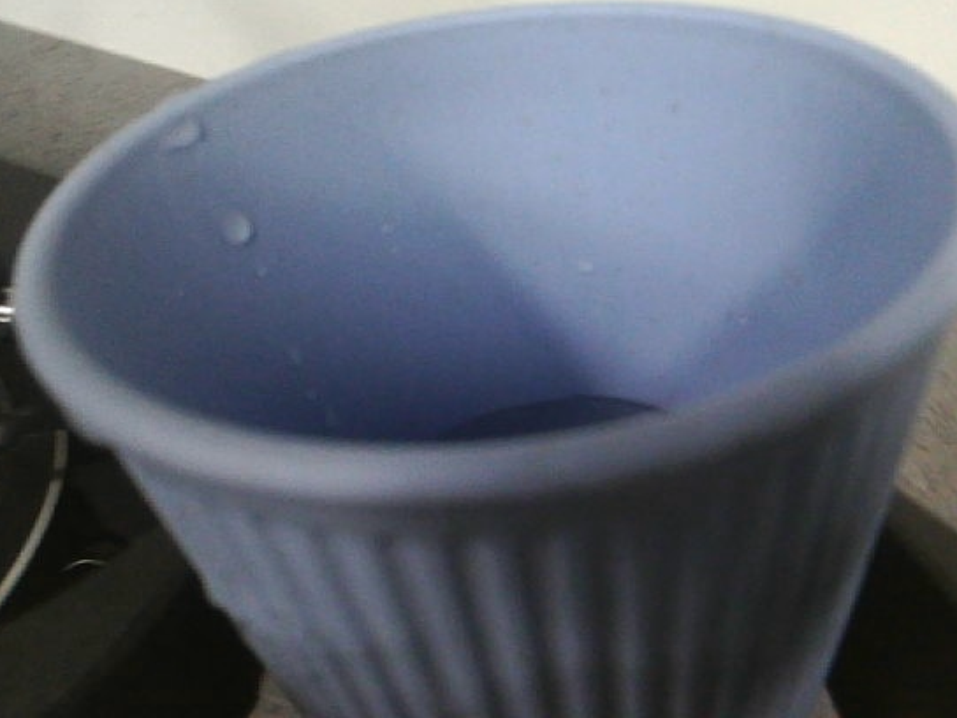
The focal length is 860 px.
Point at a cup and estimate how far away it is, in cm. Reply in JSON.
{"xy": [516, 226], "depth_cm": 12.8}
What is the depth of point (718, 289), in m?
0.12
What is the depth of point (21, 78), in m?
0.43
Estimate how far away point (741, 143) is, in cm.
11.0
